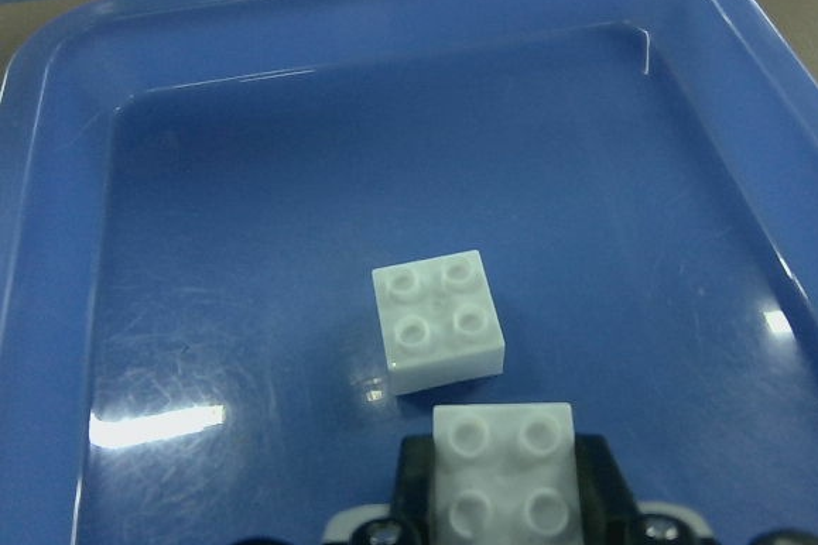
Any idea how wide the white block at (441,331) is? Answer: approx. 3.1 centimeters
